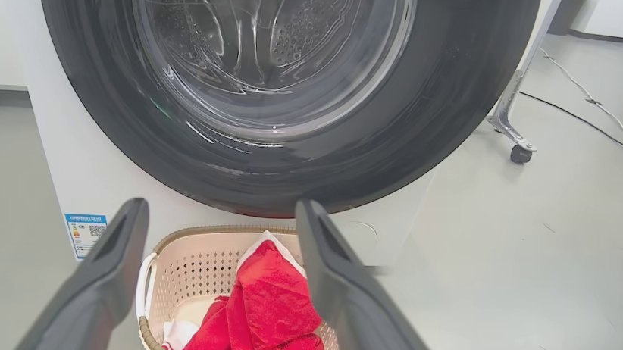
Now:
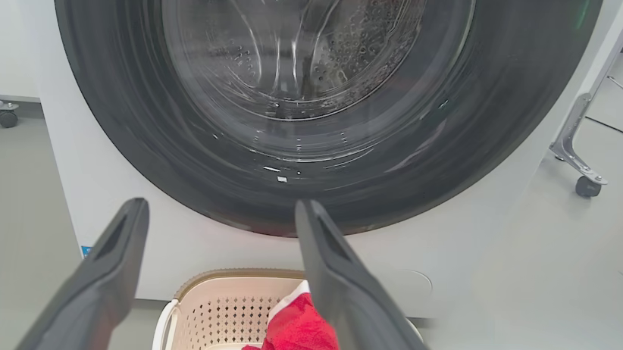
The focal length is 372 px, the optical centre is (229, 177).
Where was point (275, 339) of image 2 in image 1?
[242, 279]
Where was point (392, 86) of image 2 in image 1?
[336, 61]
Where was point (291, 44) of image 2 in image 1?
[251, 27]
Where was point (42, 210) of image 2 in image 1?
[20, 191]
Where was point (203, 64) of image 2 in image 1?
[173, 43]
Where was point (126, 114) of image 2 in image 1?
[107, 88]
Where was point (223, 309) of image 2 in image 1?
[197, 264]
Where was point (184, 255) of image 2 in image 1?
[161, 219]
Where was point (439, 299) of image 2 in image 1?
[386, 249]
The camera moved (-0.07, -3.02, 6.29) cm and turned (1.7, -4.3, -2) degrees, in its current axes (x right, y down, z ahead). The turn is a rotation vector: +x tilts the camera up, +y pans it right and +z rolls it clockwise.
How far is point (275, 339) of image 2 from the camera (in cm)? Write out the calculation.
In image 1: (242, 279)
Lens distortion: small
Corrected for the turn = (242, 279) rotated by (-1.7, 4.3, 2) degrees = (266, 292)
Disparity in y = 292 − 339 = -47 px
Pixels from centre = 292 − 177 = 115 px
Depth = (focal length × move down − pixels from centre × move ahead) ÷ disparity = (372 × (-3.02) − 115 × 6.29) ÷ (-47) = (-1123.44 − 723.35) ÷ (-47) = -1846.79 ÷ (-47) = 39.3 cm
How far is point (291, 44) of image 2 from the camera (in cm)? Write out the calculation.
In image 1: (251, 27)
Lens distortion: small
Corrected for the turn = (251, 27) rotated by (-1.7, 4.3, 2) degrees = (284, 40)
Disparity in x = 284 − 291 = -7 px, too small to triangulate
Depth ≈ 38.5 cm
